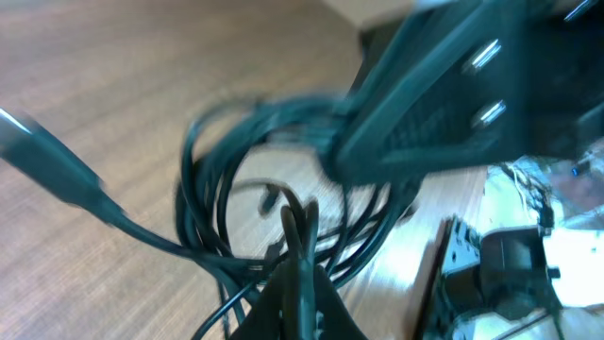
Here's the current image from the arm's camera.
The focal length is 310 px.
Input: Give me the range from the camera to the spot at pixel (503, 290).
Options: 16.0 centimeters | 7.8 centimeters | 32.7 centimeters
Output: 32.7 centimeters
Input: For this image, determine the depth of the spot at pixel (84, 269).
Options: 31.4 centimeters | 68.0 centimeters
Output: 31.4 centimeters
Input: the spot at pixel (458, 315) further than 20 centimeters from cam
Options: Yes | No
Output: Yes
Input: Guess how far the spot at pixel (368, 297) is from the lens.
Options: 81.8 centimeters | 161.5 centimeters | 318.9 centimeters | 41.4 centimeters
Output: 41.4 centimeters
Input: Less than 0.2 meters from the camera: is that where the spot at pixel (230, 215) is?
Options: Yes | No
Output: No
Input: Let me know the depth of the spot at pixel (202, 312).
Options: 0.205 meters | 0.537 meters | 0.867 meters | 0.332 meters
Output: 0.332 meters
